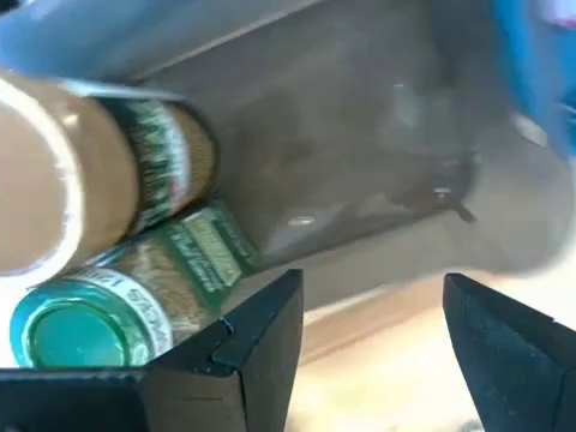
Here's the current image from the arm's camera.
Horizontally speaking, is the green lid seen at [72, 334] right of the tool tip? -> no
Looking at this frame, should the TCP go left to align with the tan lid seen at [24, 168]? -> yes
